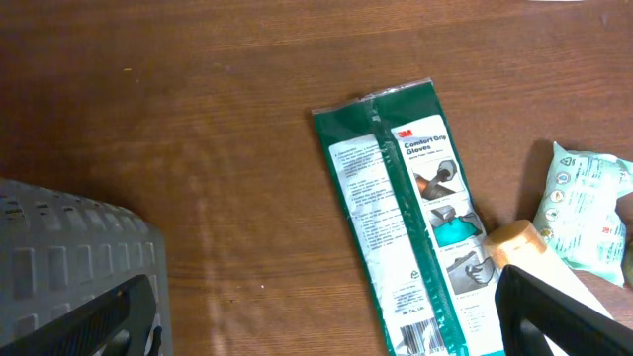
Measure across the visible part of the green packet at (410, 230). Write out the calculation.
Actual size ≈ 12.5 cm
Edge pixels: (358, 248), (474, 210)
Size in the image = √((474 − 358)² + (248 − 210)²) = 122 px
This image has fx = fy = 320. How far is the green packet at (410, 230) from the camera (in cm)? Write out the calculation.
Depth = focal length × actual size / size in the image = 320 × 12.5 / 122 = 32.8 cm
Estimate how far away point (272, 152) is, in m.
0.366
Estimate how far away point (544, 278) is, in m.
0.282
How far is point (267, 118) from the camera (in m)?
0.373
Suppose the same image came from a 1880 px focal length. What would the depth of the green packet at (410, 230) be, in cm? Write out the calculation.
Depth = focal length × actual size / size in the image = 1880 × 12.5 / 122 = 192.6 cm
